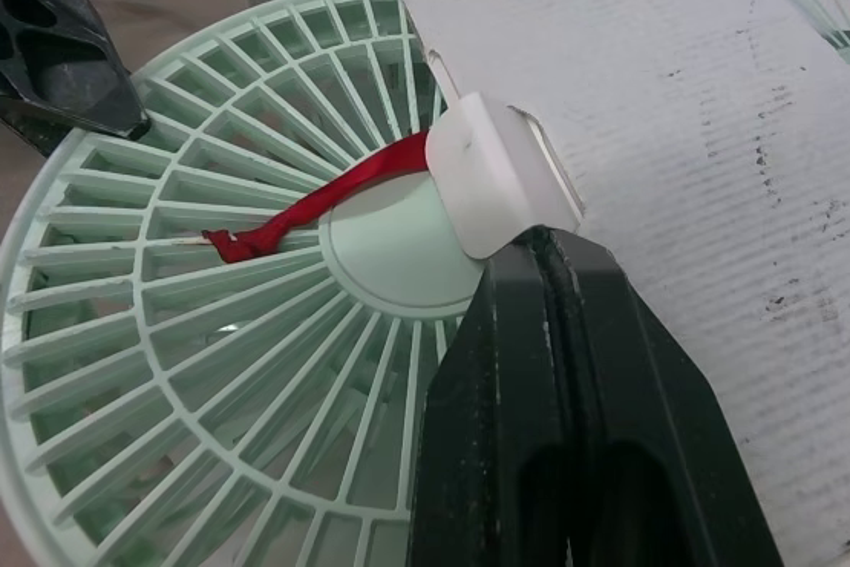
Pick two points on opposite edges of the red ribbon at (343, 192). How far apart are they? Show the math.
Actual span: about 4.2 cm
Endpoints: (217, 252), (424, 155)
Span in pixels = sqrt((424 - 217)^2 + (252 - 155)^2) = 229 px
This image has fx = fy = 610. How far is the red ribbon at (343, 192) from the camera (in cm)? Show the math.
Depth = focal length * actual span / span in pixels = 610 * 4.2 / 229 = 11.2 cm
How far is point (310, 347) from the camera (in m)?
0.103
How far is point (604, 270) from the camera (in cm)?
7.9
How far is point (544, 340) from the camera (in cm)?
6.6
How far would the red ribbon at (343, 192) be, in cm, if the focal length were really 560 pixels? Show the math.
Depth = focal length * actual span / span in pixels = 560 * 4.2 / 229 = 10.3 cm
